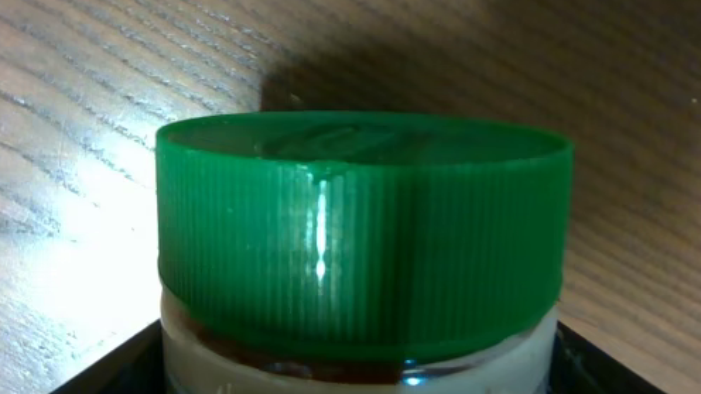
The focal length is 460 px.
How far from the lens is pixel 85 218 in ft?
0.370

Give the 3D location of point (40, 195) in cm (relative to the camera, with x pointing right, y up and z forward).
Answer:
(-7.6, 0.0, 11.1)

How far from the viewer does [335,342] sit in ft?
0.199

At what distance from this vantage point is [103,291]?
4.64 inches

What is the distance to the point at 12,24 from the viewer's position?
0.330ft

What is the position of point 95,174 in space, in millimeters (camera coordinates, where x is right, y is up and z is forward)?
(-62, 6, 110)

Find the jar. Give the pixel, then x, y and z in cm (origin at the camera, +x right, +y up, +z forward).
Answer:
[356,259], at (0.1, -0.8, 5.9)

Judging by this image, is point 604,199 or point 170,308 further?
point 604,199

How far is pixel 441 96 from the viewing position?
11.1cm

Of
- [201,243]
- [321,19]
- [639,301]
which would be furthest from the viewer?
[639,301]

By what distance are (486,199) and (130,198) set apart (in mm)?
89

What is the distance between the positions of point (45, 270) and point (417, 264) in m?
0.103

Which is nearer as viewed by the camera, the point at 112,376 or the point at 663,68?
the point at 112,376

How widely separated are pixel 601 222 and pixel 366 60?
7.5 cm

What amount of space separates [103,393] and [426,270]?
0.157ft

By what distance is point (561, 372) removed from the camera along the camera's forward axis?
0.235ft

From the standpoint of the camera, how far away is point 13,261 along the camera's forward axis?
115mm

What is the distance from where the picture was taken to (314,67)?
107 mm
